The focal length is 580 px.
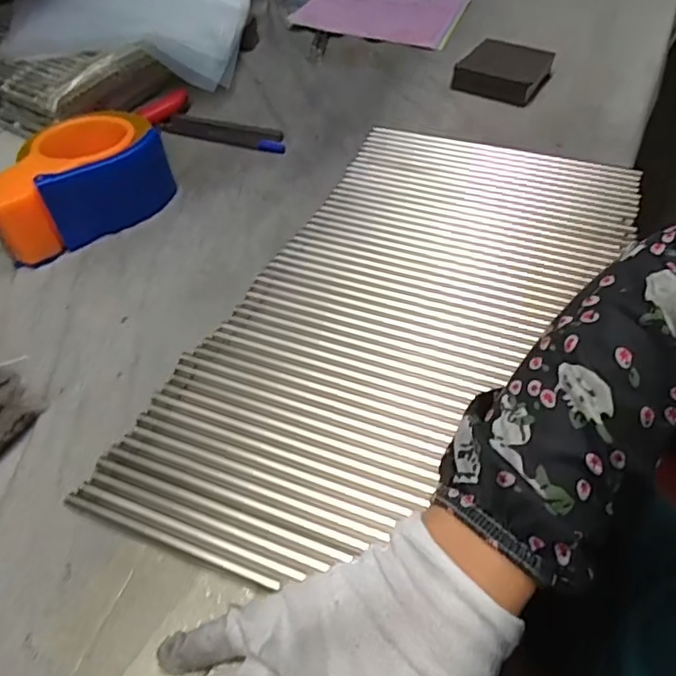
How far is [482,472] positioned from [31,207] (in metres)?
0.36

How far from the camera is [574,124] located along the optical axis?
523mm

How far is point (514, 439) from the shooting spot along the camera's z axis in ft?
0.83

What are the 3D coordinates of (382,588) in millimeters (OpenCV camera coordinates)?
(18, 104, 247)

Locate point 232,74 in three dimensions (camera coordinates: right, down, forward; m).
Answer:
(-0.107, -0.269, 0.587)

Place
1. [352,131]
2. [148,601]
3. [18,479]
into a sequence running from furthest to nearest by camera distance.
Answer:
[352,131] > [18,479] > [148,601]

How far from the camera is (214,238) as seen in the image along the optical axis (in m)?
0.46

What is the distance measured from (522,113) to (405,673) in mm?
482

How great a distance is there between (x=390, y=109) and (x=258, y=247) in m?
0.20

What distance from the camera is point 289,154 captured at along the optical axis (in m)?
0.51

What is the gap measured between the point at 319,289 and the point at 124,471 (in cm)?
17.2

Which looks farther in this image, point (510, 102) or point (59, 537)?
point (510, 102)

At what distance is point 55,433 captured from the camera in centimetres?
35.1

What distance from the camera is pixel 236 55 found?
602 millimetres

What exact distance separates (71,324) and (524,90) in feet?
1.43

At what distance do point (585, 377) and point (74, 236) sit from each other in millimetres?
381

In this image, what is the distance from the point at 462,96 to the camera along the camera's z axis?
550mm

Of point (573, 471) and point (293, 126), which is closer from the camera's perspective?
point (573, 471)

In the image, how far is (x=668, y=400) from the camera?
0.24 metres

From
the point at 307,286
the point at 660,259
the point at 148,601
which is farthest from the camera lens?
the point at 307,286

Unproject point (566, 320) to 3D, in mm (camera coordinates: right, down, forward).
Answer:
(109, -9, 275)

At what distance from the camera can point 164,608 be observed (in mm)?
290

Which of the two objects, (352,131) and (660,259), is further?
(352,131)
